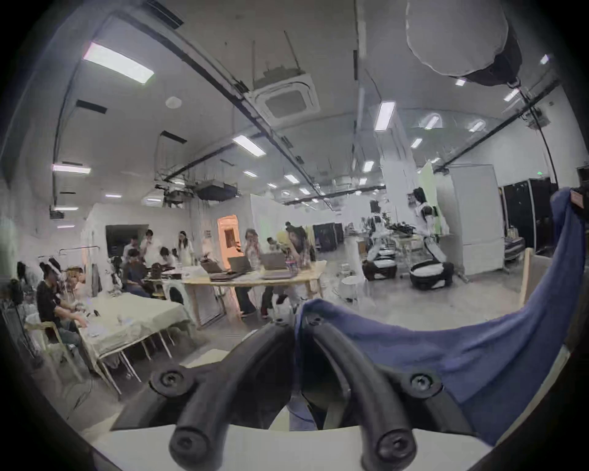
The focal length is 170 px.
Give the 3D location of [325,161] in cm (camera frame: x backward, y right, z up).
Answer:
(-816.4, 154.6, 373.0)

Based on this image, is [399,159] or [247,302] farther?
[399,159]

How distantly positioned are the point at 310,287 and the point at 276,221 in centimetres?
723.7

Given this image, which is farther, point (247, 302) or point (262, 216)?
point (262, 216)

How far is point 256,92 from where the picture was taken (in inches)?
76.79

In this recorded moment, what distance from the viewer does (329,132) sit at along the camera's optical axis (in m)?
6.08

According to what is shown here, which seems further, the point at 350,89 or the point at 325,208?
the point at 325,208

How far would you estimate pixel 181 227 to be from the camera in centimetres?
647.3

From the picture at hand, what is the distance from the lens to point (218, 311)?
8.168 ft

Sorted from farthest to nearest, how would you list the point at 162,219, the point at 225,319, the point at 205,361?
the point at 162,219 → the point at 225,319 → the point at 205,361

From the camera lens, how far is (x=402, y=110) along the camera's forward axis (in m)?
4.45

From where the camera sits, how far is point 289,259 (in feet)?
6.26

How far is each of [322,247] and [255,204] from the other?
11.816 feet

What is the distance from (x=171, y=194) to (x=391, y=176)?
26.432 ft

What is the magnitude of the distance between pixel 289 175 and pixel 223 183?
2.69 metres

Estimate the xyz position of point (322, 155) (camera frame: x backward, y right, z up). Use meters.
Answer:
(-7.968, 1.356, 3.991)

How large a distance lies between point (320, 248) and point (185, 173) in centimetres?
693.2

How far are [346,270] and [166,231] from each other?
6.70 m

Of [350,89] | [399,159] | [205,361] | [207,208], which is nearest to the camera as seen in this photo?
[205,361]

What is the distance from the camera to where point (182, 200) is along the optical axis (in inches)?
251.36

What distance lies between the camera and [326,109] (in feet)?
15.15

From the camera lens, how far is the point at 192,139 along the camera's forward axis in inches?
193.92

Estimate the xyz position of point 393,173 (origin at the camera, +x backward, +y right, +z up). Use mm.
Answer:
(-4716, 3105, 1976)
